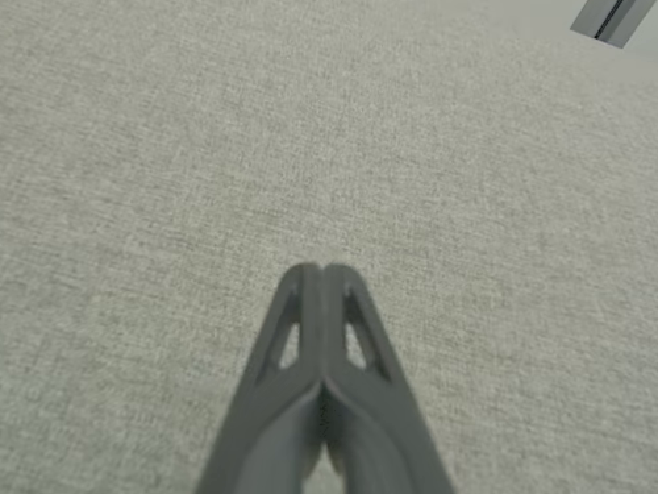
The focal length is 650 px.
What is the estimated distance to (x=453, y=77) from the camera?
27.2cm

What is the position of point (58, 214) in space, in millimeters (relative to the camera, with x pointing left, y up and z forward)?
(69, 8, 165)

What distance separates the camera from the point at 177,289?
15.9 cm

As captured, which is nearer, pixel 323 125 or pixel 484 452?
pixel 484 452

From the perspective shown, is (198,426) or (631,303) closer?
(198,426)

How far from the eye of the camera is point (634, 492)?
0.514 feet

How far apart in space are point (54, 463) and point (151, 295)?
1.74 inches

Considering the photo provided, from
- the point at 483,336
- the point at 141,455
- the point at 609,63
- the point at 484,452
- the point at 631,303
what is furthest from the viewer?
the point at 609,63

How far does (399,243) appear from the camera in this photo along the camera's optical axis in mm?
190

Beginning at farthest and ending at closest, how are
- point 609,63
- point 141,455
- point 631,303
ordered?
point 609,63 > point 631,303 > point 141,455

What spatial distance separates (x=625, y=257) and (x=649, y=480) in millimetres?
80

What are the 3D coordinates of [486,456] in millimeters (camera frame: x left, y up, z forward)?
(-37, -50, 152)

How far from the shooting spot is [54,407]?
13.4 centimetres

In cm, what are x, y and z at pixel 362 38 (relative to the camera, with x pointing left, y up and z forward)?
(-1.4, 8.9, 27.5)

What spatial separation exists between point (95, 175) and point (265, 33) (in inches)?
4.29

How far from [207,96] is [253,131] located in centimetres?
2.2

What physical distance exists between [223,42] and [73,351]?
0.14 m

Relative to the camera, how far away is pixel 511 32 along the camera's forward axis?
0.33 meters

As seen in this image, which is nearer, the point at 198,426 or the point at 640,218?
the point at 198,426

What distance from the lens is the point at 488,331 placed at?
0.18 metres

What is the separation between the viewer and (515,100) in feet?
0.89

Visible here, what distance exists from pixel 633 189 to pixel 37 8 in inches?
9.06

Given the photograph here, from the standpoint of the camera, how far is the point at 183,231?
0.17 meters
